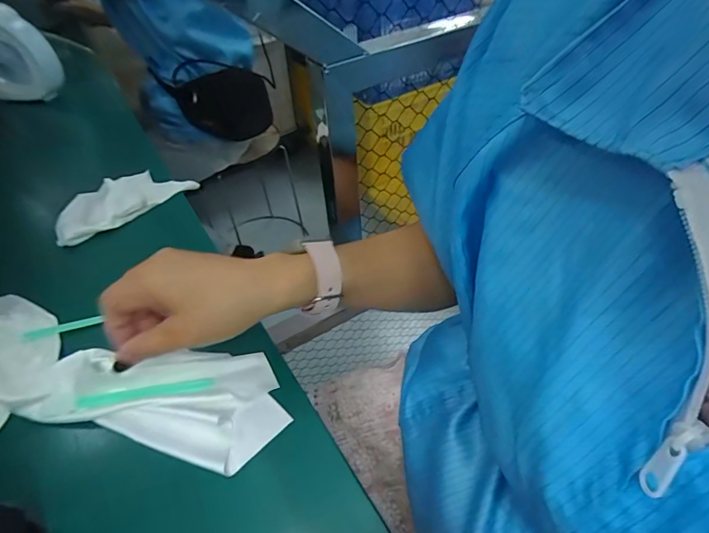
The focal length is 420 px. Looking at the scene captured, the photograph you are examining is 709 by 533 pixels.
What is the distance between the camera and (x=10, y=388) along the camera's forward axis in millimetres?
302

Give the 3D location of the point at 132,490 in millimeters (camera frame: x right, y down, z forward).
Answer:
(-174, 176, 328)

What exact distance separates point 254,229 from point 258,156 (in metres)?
0.476

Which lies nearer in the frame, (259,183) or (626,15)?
(626,15)

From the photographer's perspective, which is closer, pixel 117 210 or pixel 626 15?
pixel 626 15

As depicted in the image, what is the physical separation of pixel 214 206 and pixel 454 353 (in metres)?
1.277

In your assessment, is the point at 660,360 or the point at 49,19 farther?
the point at 49,19

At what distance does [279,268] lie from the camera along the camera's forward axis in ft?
0.955

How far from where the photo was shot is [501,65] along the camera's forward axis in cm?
20.1

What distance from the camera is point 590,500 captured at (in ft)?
0.624

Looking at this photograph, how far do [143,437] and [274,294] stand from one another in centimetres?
13.9

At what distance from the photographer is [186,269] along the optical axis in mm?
267

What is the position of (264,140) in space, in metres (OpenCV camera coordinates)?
(-0.256, -0.359, 1.193)

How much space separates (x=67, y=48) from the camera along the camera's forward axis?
2.807 feet

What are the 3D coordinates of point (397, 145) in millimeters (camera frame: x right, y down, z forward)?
(43, -120, 414)

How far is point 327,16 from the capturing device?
30.0cm

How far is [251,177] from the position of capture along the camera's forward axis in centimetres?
150.3

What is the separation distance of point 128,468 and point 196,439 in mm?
94

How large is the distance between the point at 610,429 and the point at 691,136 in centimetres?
12.4

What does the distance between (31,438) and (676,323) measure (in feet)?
1.336

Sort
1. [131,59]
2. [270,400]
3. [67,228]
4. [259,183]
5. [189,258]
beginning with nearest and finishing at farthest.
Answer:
[189,258], [270,400], [67,228], [131,59], [259,183]

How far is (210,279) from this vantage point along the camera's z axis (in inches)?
10.52

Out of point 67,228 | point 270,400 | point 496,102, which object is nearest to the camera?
point 496,102
